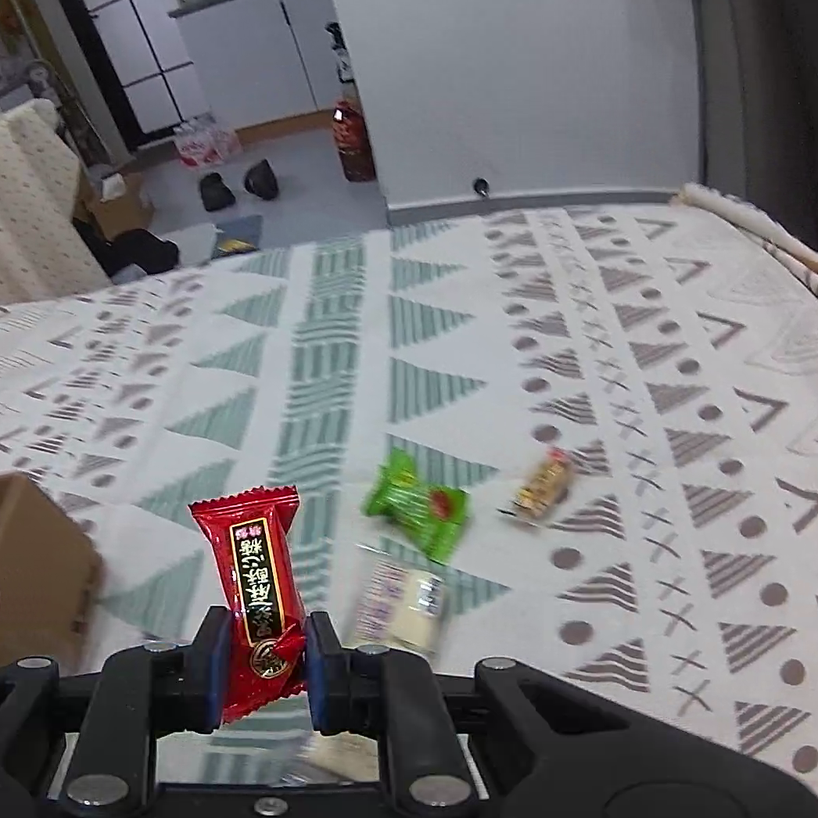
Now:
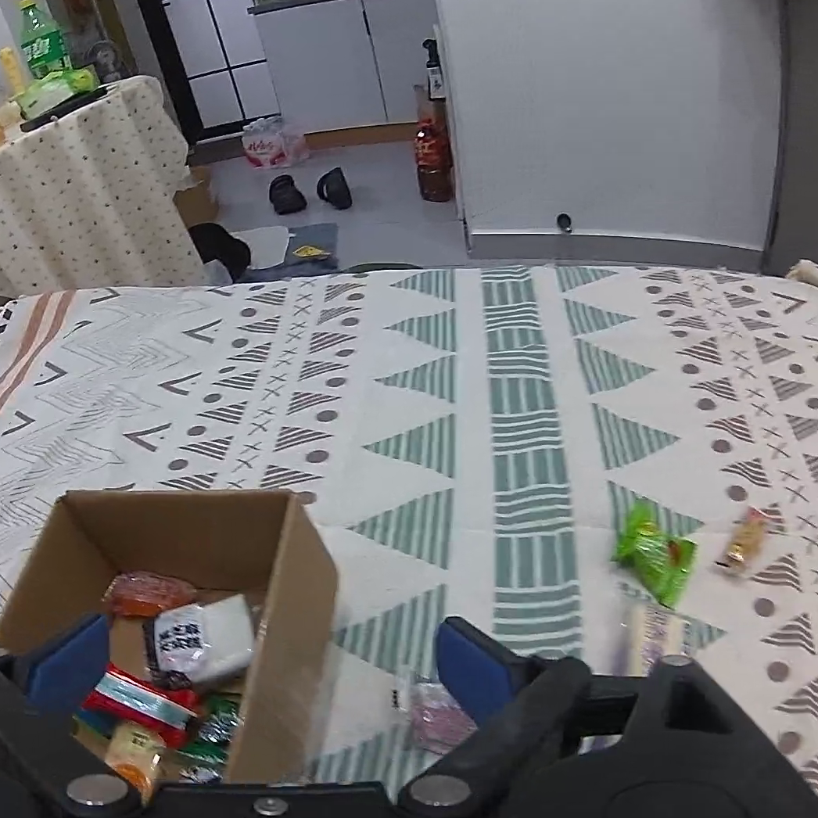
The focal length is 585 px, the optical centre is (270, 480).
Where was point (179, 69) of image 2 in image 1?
[114, 79]
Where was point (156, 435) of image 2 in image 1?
[12, 438]
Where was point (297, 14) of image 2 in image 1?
[217, 12]
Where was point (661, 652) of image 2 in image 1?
[392, 614]
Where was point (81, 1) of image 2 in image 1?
[11, 22]
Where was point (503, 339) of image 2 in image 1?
[321, 308]
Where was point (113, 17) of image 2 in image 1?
[44, 35]
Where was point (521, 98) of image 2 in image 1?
[421, 68]
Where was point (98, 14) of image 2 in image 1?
[30, 33]
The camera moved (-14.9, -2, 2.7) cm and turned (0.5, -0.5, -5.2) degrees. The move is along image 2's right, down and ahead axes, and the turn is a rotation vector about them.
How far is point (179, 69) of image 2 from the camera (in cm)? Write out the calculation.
Match in image 1: (114, 79)
Lens distortion: too large to triangulate
Depth: about 266.7 cm
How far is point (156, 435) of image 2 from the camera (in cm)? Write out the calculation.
Match in image 1: (12, 438)
Lens distortion: too large to triangulate
Depth: about 53.1 cm
